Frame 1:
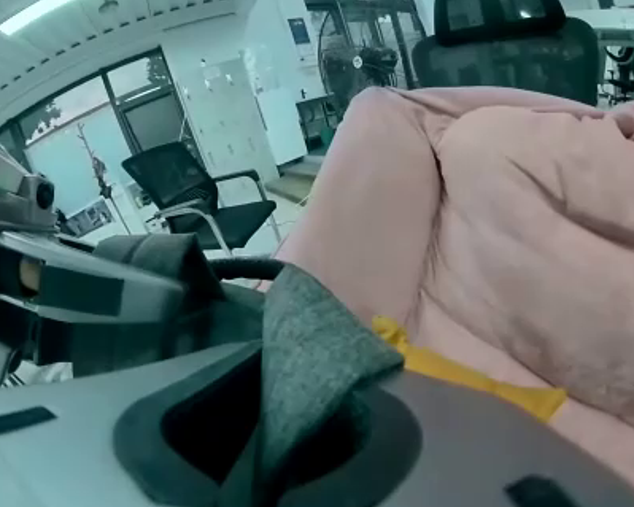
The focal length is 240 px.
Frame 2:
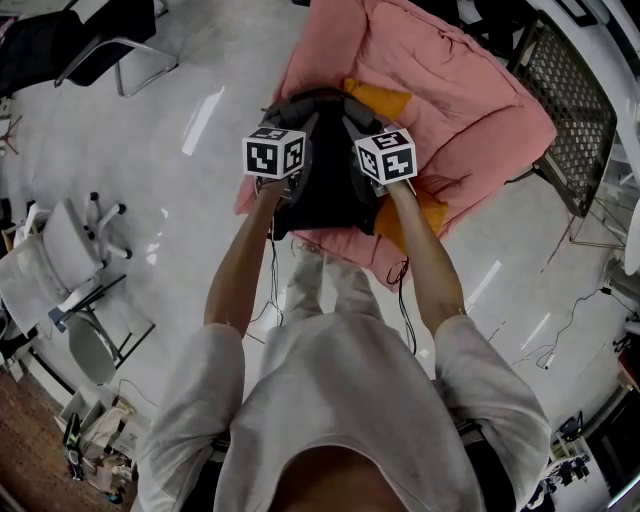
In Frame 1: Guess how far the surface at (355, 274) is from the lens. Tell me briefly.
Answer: Depth: 26 cm.
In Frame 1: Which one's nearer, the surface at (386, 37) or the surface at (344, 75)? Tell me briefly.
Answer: Should be the surface at (344, 75).
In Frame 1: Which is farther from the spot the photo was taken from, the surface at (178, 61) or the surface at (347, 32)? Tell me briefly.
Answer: The surface at (347, 32) is the farther one.
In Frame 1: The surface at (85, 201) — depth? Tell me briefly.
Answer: Roughly 262 cm.
